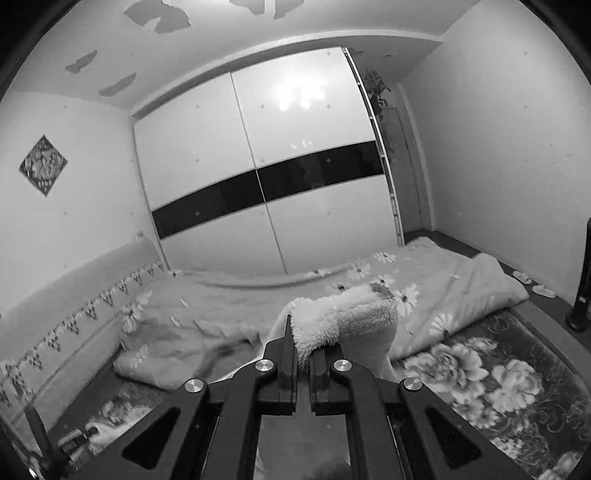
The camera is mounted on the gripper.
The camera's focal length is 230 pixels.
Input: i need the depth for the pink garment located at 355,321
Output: I'd say 104mm.
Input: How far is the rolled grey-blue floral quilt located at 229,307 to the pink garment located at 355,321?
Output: About 1120mm, straight-line.
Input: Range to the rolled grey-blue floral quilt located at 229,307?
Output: Roughly 1125mm.
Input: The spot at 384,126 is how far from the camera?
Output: 2738mm or so.
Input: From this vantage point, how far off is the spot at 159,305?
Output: That's 1019mm.
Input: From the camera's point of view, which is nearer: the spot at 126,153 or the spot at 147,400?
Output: The spot at 147,400 is closer to the camera.
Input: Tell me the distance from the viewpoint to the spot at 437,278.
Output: It's 864mm away.
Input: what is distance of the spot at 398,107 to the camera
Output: I'd say 2605mm.
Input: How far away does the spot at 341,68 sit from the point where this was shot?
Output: Maybe 1381mm.
